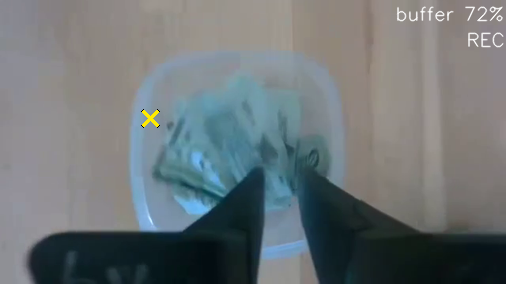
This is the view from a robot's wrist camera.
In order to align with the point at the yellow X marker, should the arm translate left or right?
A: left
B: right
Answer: A
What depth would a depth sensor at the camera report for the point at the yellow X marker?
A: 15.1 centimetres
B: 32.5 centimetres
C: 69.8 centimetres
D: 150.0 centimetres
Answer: A
